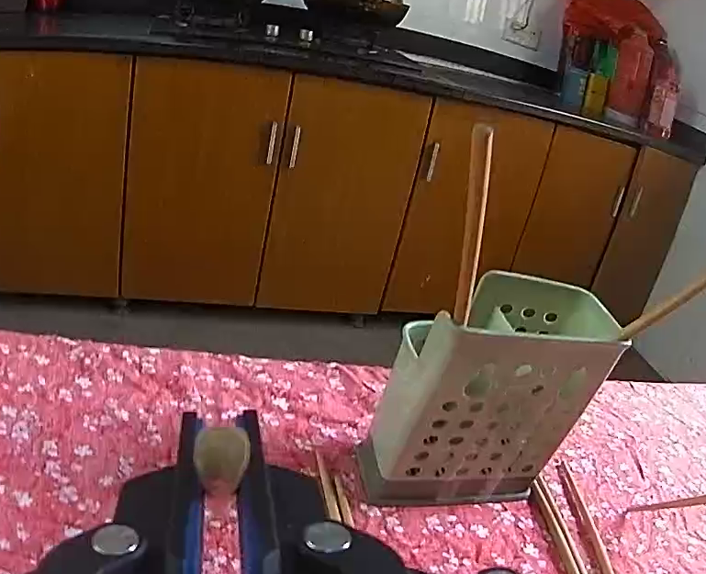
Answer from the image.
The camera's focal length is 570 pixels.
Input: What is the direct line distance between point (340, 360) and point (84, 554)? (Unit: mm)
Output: roughly 1552 millimetres
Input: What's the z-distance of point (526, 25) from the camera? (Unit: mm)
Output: Estimated at 2014 millimetres.
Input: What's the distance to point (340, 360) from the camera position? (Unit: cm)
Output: Estimated at 160.9 centimetres.
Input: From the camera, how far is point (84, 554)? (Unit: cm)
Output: Around 6.6 centimetres.
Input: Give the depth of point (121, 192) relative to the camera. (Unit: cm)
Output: Close to 133.1 centimetres.
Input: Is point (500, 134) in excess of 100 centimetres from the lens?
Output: yes
